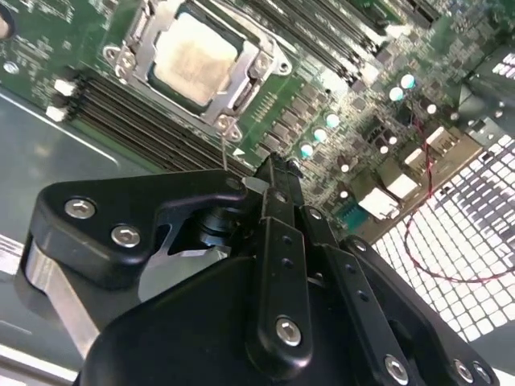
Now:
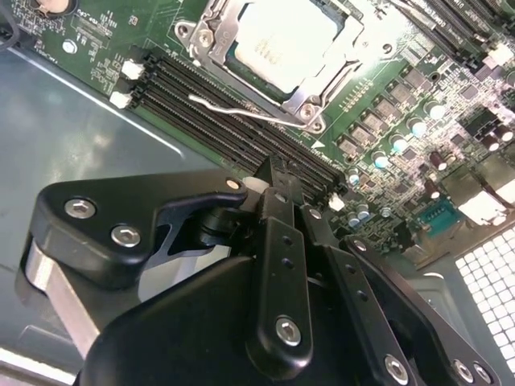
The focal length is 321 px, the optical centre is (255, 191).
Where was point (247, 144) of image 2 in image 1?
[175, 152]
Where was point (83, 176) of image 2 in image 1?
[27, 185]
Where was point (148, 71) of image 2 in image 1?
[80, 89]
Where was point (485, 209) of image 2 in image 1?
[381, 204]
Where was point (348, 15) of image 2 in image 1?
[244, 40]
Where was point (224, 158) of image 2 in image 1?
[156, 166]
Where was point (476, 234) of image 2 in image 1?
[380, 228]
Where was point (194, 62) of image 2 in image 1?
[121, 80]
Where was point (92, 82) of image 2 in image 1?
[34, 98]
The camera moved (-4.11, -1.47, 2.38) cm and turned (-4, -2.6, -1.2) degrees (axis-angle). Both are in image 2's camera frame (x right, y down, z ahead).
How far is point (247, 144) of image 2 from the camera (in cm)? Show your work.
In image 1: (175, 152)
Lens distortion: small
Corrected for the turn = (175, 152) rotated by (4, 2.6, 1.2) degrees = (191, 128)
Disparity in x = 191 - 247 = -56 px
Pixels from centre = 191 - 255 = -64 px
Depth = (focal length * move right - pixels from centre * move ahead) / disparity = (321 * (-4.11) - (-64) * 2.38) / (-56) = (-1319.31 - (-152.32)) / (-56) = -1166.99 / (-56) = 20.8 cm
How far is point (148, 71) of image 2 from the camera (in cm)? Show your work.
In image 1: (80, 89)
Lens distortion: small
Corrected for the turn = (80, 89) rotated by (4, 2.6, 1.2) degrees = (97, 63)
Disparity in x = 97 - 148 = -51 px
Pixels from centre = 97 - 255 = -158 px
Depth = (focal length * move right - pixels from centre * move ahead) / disparity = (321 * (-4.11) - (-158) * 2.38) / (-51) = (-1319.31 - (-376.04)) / (-51) = -943.27 / (-51) = 18.5 cm
